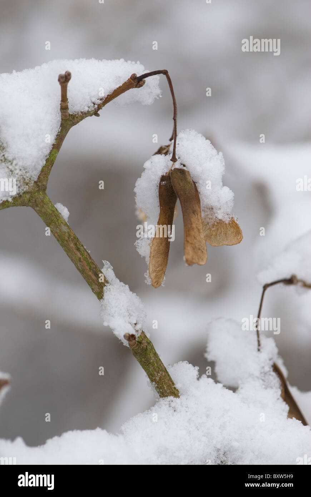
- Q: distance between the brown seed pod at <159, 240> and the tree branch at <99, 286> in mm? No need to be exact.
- It's about 25 mm.
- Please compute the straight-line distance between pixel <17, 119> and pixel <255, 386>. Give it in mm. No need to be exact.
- Roughly 138 mm in a straight line.
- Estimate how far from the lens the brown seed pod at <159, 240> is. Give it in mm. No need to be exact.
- The depth is 137 mm.
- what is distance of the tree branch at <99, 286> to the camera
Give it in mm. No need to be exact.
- The tree branch at <99, 286> sits about 143 mm away.
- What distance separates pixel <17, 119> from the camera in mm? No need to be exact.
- Close to 139 mm.
